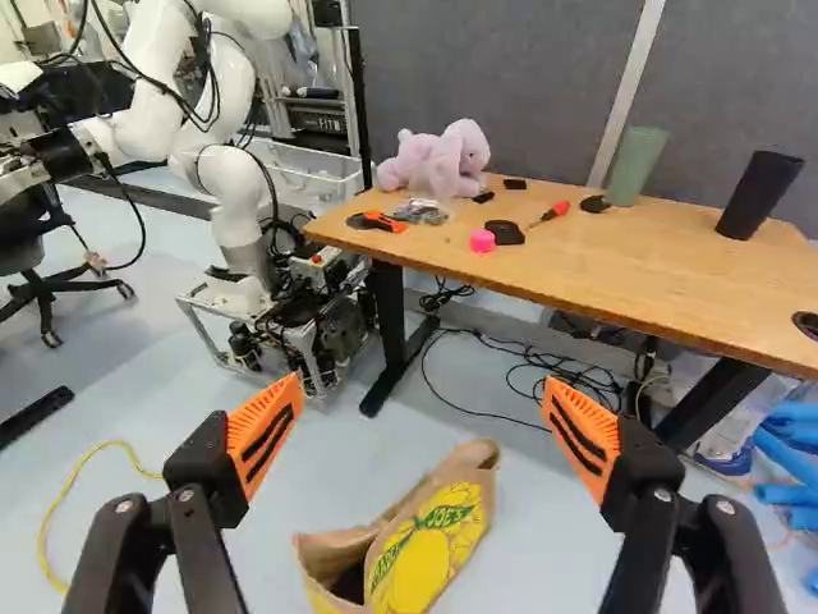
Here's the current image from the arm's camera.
lens-to-pink plush toy at (437, 159) distance	29 inches
depth order the green cup at (635, 168) vs the black cup at (757, 195) - farther	The green cup
the green cup at (635, 168) real width	4 inches
